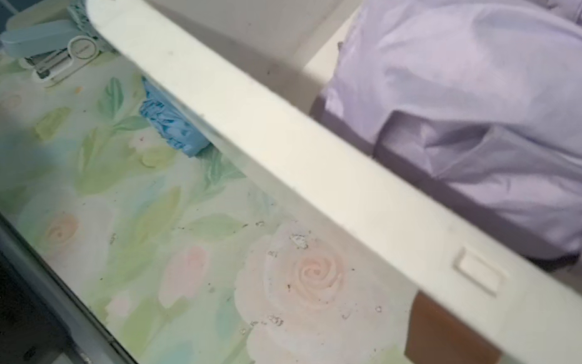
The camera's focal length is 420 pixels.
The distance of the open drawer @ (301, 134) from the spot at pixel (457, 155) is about 39mm.
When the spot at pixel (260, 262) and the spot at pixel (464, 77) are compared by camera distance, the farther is the spot at pixel (260, 262).
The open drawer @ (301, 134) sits 95mm from the camera.
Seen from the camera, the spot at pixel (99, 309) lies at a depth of 367mm.
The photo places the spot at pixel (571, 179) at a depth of 84mm.
